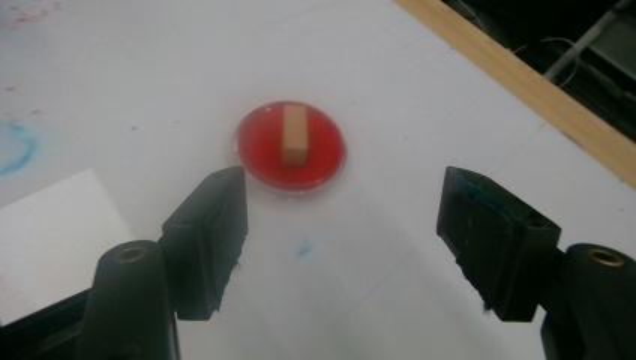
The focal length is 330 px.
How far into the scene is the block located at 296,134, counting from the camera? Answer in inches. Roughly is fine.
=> Around 8 in.
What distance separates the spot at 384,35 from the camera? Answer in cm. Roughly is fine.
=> Around 34 cm.
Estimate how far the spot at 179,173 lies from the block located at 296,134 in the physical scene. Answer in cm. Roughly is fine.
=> Around 8 cm.
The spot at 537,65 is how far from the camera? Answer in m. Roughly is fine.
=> Around 1.46 m.
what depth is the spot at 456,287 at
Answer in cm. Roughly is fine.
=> Around 21 cm.
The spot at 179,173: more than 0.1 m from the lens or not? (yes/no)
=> Yes.
